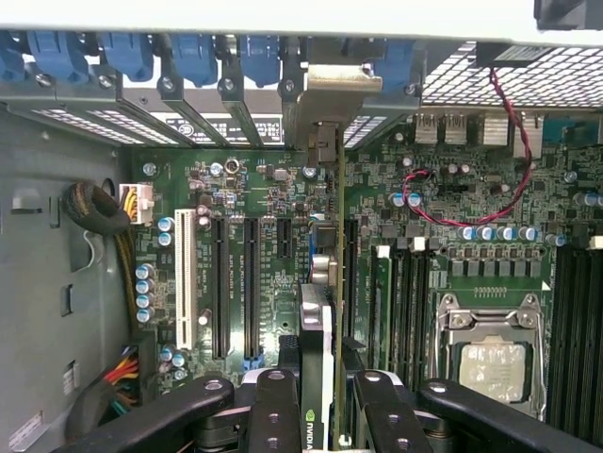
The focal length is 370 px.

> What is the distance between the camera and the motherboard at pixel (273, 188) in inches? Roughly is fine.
9
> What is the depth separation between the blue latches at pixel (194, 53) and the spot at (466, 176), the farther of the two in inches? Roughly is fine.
5
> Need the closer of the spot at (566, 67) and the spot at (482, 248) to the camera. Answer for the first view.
spot at (566, 67)
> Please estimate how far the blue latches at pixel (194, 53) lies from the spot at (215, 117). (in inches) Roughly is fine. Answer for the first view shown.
2
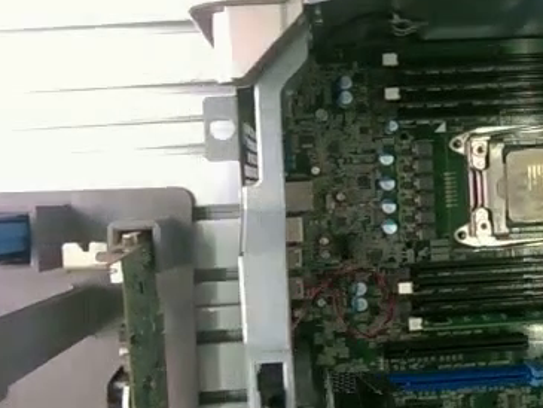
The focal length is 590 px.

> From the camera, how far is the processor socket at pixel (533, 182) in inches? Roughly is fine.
13
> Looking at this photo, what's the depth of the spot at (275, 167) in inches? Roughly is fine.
9
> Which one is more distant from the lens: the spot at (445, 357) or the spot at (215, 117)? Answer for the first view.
spot at (445, 357)
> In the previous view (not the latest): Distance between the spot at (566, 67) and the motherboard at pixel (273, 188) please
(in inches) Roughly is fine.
6
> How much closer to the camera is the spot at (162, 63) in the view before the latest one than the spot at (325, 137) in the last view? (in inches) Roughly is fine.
9
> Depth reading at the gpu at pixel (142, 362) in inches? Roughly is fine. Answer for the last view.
12
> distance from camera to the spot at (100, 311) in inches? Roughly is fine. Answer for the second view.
15
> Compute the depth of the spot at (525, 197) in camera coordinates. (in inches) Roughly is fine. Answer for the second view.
13
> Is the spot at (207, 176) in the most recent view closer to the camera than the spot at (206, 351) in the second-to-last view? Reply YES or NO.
NO
